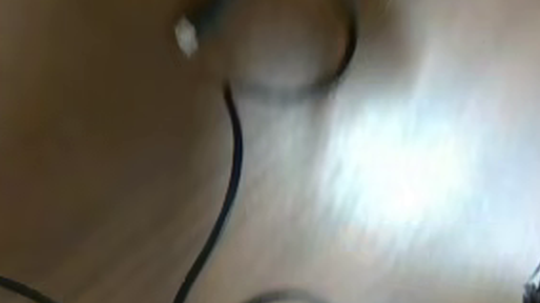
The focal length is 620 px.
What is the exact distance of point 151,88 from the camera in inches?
10.11

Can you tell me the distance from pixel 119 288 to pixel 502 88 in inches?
10.30

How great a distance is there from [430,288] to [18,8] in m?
0.284

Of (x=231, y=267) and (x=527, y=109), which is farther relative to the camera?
(x=527, y=109)

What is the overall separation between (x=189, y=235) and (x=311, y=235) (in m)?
0.071

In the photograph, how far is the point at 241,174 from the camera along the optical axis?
0.292 m

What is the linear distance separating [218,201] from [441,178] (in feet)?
0.497

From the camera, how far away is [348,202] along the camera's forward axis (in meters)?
0.334

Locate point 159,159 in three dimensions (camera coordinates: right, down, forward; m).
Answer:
(-0.048, 0.003, 0.266)

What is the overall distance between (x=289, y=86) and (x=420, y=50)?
9.1 cm

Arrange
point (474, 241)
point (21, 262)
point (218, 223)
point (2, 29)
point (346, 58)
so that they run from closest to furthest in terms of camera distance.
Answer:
point (2, 29), point (21, 262), point (218, 223), point (346, 58), point (474, 241)

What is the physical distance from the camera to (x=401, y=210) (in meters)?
0.359

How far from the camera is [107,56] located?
0.243 meters

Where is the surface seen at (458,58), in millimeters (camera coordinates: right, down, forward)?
(110, -55, 362)

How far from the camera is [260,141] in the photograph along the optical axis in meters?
0.294

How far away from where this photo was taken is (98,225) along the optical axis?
0.842ft

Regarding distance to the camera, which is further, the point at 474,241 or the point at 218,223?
the point at 474,241

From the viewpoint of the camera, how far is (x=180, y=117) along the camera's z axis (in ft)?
0.877

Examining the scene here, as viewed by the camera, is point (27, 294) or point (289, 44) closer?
point (27, 294)

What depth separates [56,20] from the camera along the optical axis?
0.229 metres

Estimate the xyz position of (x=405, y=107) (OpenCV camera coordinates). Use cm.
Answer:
(7.5, -2.5, 34.5)

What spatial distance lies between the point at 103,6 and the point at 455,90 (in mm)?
216

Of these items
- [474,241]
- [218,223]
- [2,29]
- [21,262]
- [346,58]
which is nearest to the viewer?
[2,29]
